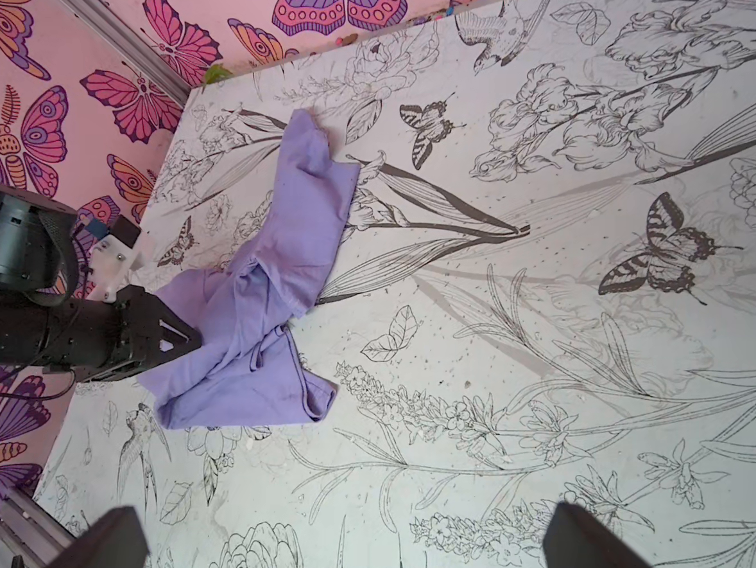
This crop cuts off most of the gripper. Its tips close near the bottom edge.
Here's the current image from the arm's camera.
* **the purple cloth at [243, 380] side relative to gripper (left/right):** Left
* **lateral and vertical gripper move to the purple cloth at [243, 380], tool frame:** Left by 11.6 centimetres, down by 22.3 centimetres
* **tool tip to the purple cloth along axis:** 33.5 centimetres
